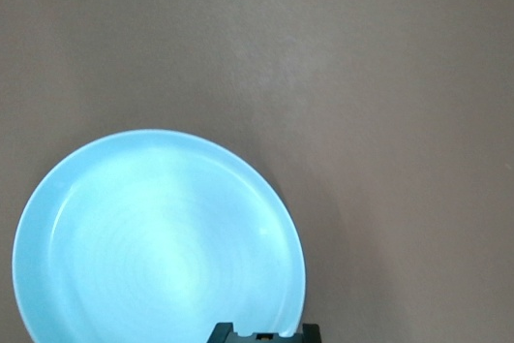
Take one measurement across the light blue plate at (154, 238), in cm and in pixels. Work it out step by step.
Real size: about 18.1 cm
Edges: (16, 298), (284, 206)
Apparent size = sqrt((284 - 16)^2 + (298 - 206)^2) = 283 px
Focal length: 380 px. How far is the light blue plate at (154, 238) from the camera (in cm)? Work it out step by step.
Depth = focal length * real size / apparent size = 380 * 18.1 / 283 = 24.3 cm
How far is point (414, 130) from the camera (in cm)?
24.5
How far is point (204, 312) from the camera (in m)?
0.251
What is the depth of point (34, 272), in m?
0.243
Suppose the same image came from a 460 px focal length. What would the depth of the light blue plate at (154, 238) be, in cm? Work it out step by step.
Depth = focal length * real size / apparent size = 460 * 18.1 / 283 = 29.4 cm
